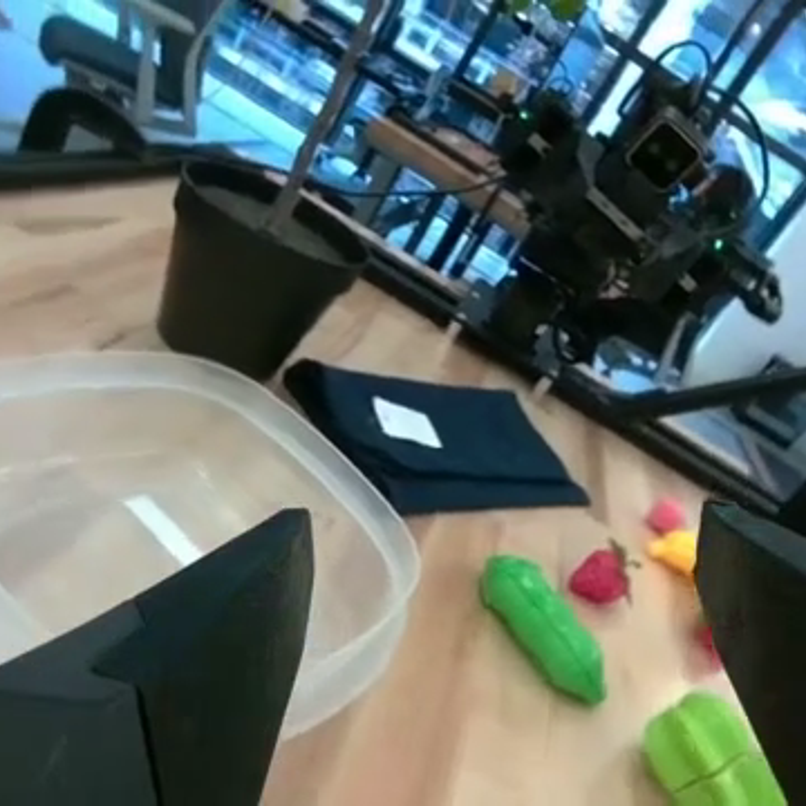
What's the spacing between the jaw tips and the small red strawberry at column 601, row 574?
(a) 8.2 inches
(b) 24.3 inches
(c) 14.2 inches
c
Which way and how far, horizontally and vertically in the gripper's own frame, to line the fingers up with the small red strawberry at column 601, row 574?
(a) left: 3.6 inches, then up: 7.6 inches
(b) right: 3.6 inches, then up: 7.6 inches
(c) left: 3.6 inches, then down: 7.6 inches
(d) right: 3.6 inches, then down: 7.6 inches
d
